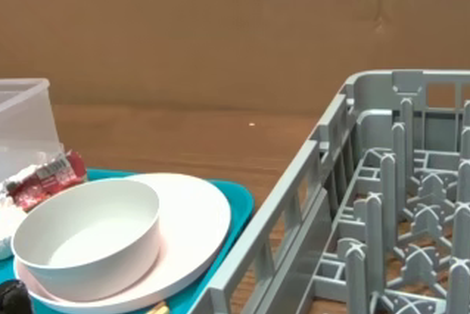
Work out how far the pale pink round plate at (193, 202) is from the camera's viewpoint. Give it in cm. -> 45.6 cm from the camera.
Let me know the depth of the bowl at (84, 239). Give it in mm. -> It's 432 mm away.
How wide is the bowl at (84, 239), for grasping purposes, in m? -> About 0.115 m, judging by the image.
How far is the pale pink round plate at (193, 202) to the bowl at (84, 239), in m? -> It's about 0.103 m.
